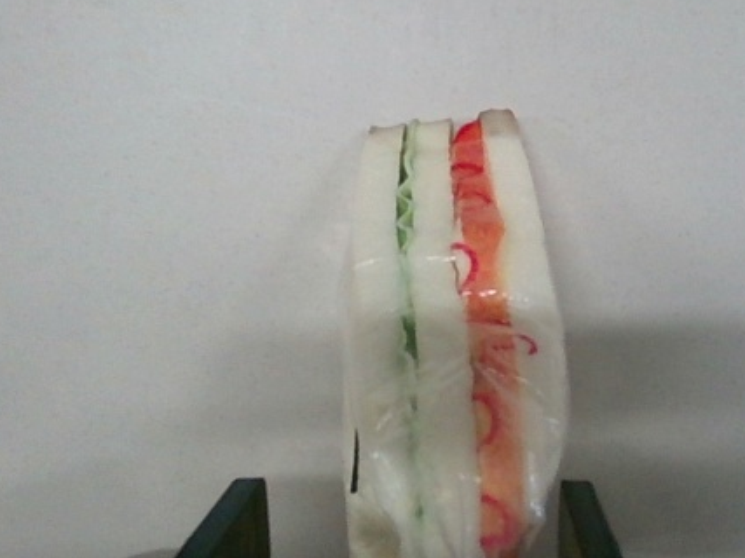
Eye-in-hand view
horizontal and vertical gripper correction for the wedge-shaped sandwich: Right 9 millimeters; up 36 millimeters.
